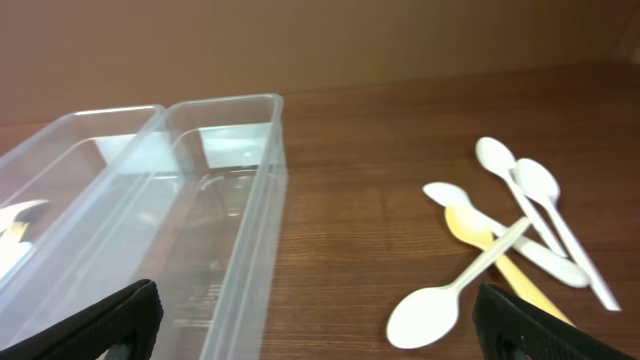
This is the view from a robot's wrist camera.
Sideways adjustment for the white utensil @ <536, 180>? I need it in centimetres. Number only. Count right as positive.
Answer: +22.3
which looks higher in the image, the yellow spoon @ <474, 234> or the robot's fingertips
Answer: the yellow spoon @ <474, 234>
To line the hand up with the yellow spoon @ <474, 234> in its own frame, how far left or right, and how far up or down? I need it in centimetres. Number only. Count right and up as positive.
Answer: [+13.9, -9.3]
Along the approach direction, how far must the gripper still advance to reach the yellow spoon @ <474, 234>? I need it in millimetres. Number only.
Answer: 170
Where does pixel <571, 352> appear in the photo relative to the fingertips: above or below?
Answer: below
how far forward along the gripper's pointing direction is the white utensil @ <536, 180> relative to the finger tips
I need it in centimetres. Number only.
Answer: 22.9
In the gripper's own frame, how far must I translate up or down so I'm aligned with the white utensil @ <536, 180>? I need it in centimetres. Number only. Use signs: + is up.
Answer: -6.7
